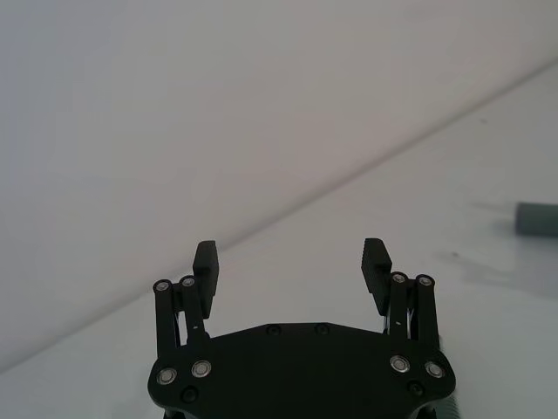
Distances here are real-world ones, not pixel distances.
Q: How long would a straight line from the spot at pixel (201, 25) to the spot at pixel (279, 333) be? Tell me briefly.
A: Close to 306 millimeters.
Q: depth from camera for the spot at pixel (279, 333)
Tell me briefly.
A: About 107 millimeters from the camera.
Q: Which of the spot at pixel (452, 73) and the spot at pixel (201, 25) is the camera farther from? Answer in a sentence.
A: The spot at pixel (452, 73) is farther.
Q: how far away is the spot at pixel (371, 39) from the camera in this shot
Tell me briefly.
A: Roughly 425 millimeters from the viewpoint.
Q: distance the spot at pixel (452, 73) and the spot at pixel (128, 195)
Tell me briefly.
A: About 492 millimeters, straight-line.
